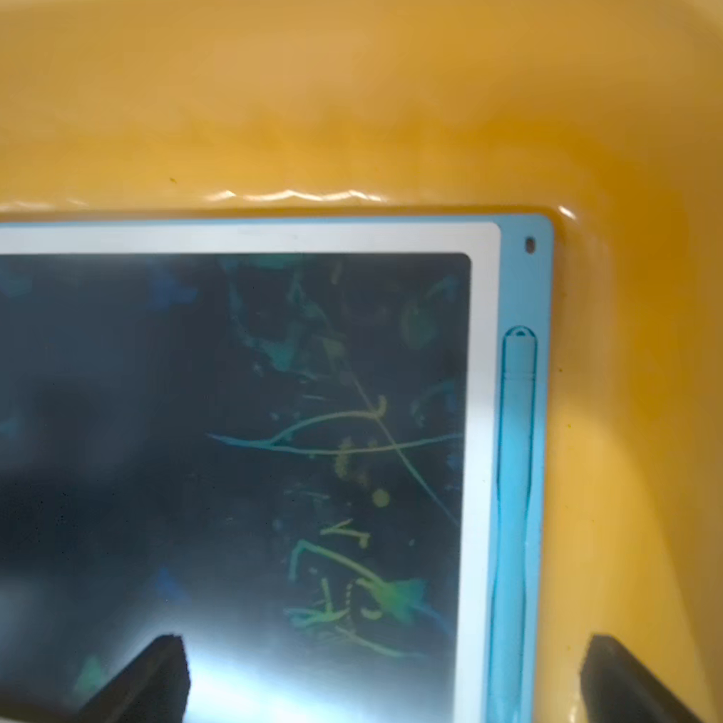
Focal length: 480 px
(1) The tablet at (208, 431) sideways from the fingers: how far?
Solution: 2.2 inches left
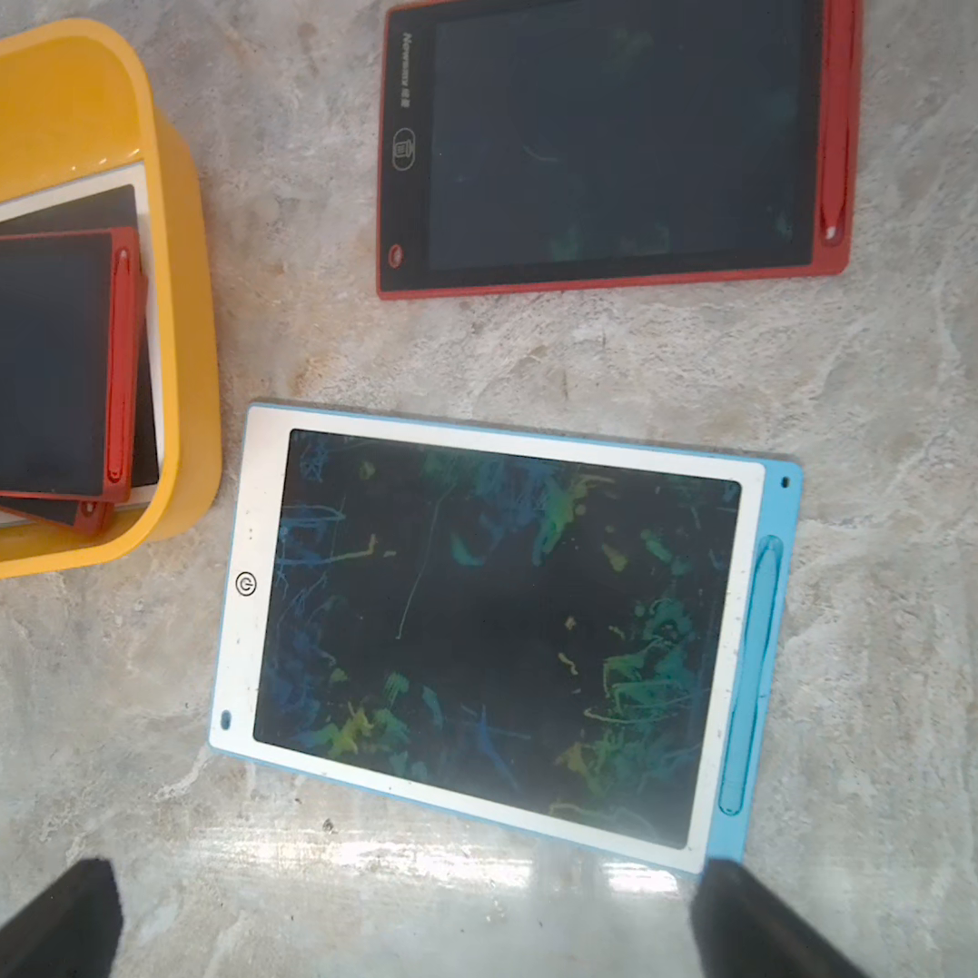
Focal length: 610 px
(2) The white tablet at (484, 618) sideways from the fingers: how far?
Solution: 1.3 inches right
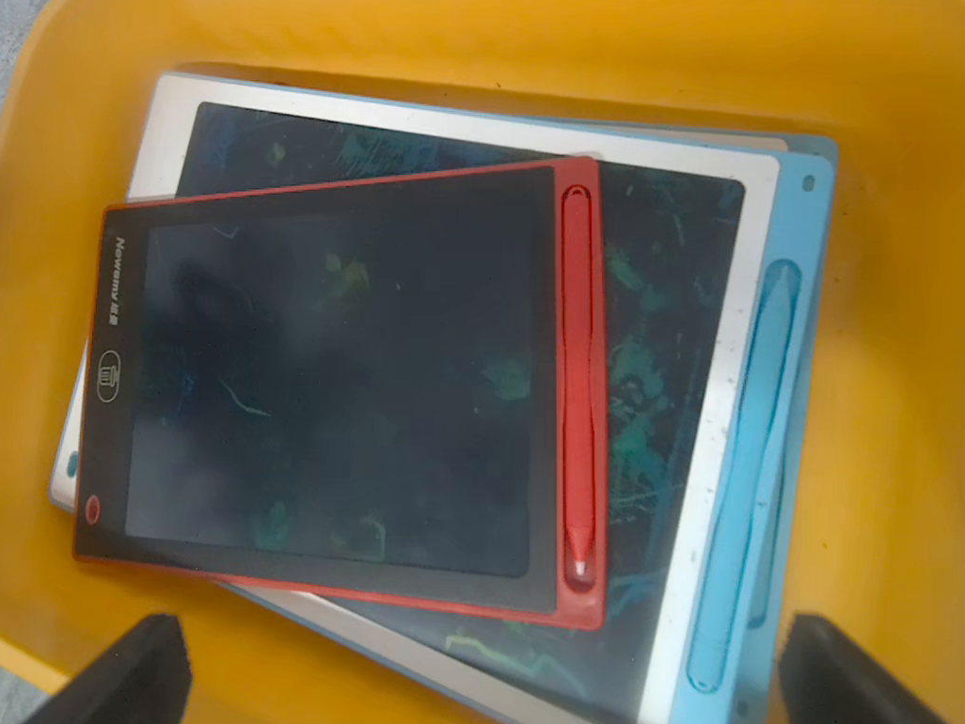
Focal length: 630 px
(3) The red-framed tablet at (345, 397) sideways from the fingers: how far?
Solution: 2.2 inches left
